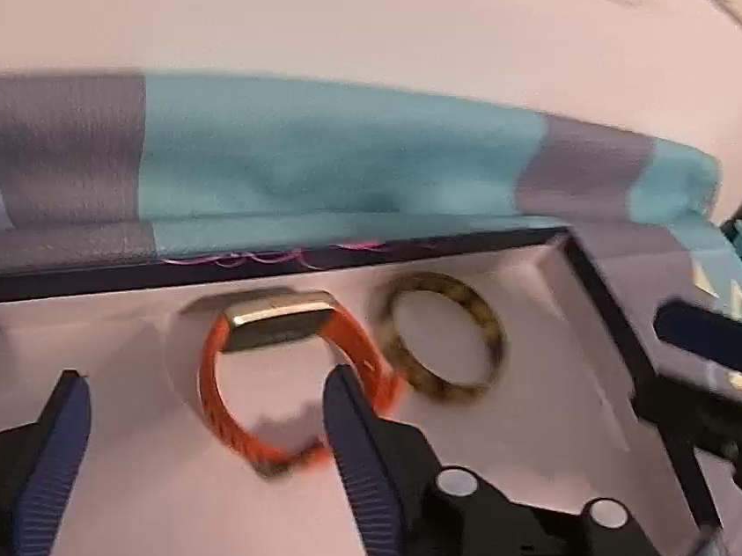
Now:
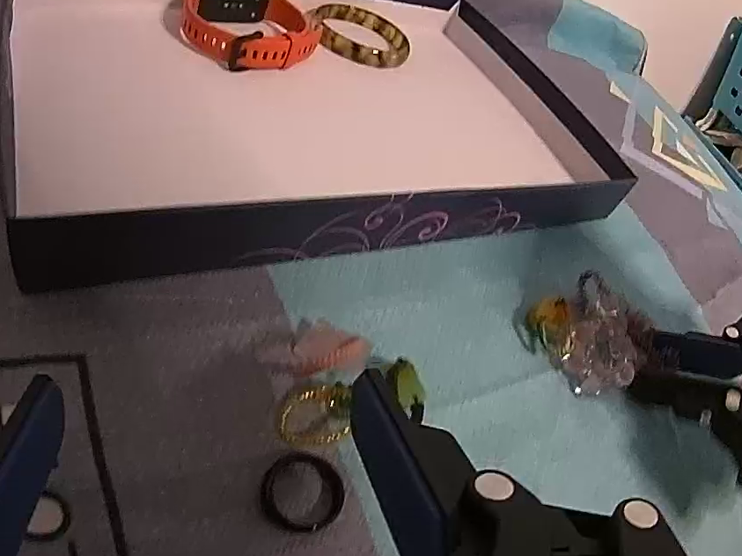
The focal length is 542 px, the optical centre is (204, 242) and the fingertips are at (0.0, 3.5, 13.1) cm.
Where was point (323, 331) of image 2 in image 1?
out of view
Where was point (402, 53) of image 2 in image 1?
[496, 356]
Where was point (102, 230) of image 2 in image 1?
out of view
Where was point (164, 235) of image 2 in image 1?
out of view
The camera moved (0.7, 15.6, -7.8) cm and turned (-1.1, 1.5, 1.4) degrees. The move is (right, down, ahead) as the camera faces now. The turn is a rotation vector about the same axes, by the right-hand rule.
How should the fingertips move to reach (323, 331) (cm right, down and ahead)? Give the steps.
Same point in image 1: out of view, so can't triangulate
Estimated depth ≈ 16.4 cm
Right of the camera = (x - centre x) * depth / focal length = (323 - 204) * 16.4 / 542 = 3.6 cm
Down from the camera = (y - centre y) * depth / focal length = (331 - 242) * 16.4 / 542 = 2.7 cm
From the fingertips = (right, down, depth) - fingertips = (3.6, 2.7, 16.4) - (0.0, 3.5, 13.1) = (3.6, -0.8, 3.3) cm
Would closing now pinch that exact spot? no
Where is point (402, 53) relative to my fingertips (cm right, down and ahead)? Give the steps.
Same point in image 1: (496, 356)
Lens distortion: too large to triangulate
Estimated depth ≈ 28.4 cm
Right of the camera ≈ 11.4 cm
Down from the camera ≈ -10.9 cm
From the fingertips = (right, down, depth) - fingertips = (11.4, -10.9, 28.4) - (0.0, 3.5, 13.1) = (11.4, -14.4, 15.3) cm
Would closing now pinch that exact spot? no
